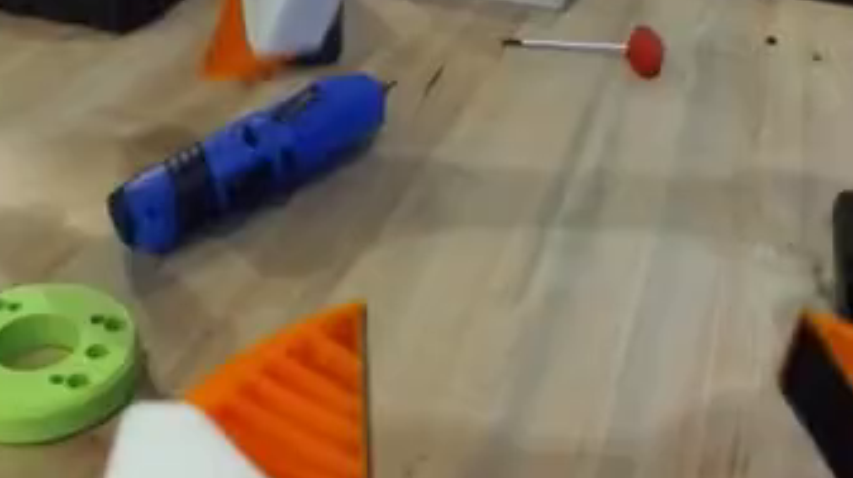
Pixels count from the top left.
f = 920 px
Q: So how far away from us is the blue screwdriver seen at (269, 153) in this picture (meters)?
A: Around 0.520 m
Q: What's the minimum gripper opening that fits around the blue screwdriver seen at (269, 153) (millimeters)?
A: Around 48 mm
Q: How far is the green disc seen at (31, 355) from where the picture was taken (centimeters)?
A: Around 42.0 cm
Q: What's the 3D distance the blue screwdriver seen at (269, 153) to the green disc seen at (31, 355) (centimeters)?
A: Around 17.7 cm
